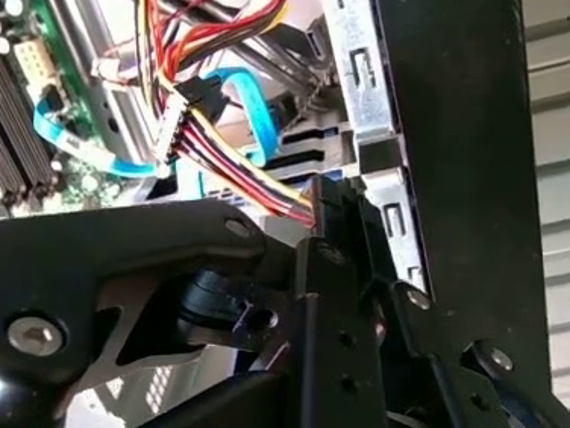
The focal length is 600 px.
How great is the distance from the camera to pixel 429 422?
94 mm

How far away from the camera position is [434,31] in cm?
15.7

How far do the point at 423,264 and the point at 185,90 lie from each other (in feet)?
0.299

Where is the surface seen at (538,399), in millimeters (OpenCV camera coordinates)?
(49, 36, 111)

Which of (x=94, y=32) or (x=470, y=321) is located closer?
(x=470, y=321)

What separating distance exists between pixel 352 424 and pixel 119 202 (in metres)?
0.308

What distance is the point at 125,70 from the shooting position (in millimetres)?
323

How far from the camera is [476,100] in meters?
0.164

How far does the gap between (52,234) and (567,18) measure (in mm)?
317

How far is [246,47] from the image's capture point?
0.859 feet

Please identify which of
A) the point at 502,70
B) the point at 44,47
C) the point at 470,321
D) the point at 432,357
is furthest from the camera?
the point at 44,47

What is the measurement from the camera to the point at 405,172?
18.0 cm

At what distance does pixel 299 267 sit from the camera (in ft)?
0.370

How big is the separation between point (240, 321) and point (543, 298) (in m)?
0.120

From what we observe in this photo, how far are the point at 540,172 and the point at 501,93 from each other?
22.0 cm

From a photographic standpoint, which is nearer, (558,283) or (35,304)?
(35,304)

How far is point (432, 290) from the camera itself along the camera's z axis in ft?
0.628

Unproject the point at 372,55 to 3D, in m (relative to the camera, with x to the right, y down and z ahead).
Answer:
(0.024, -0.043, 0.165)

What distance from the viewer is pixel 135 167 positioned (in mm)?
298

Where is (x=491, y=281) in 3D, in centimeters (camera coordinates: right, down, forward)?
(6.6, 2.2, 18.8)

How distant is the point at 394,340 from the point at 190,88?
0.087 metres

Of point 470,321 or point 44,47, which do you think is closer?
point 470,321

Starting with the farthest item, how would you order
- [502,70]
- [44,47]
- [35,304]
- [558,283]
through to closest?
[558,283] > [44,47] > [502,70] > [35,304]
